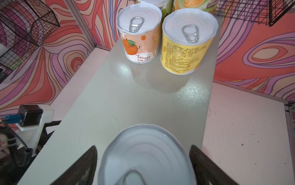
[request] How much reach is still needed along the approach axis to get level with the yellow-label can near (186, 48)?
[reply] 8.7 cm
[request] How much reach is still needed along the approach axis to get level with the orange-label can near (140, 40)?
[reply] 11.8 cm
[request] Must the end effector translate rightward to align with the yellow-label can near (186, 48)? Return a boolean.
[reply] True
